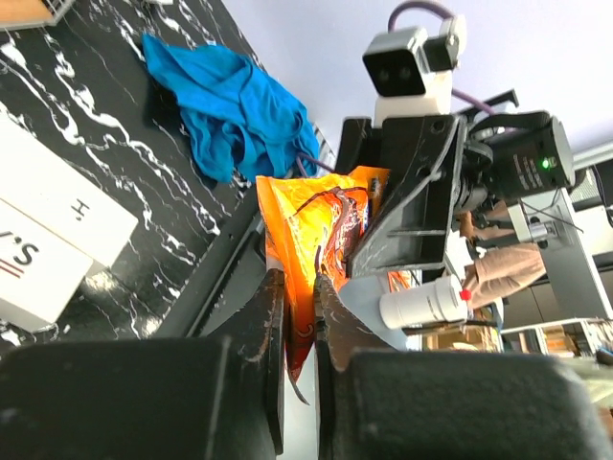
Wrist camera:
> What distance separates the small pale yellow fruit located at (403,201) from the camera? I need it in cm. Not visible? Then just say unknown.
unknown
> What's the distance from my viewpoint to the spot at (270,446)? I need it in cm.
7.6 cm or so.
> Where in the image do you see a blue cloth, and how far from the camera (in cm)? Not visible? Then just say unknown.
(230,105), 50.6 cm
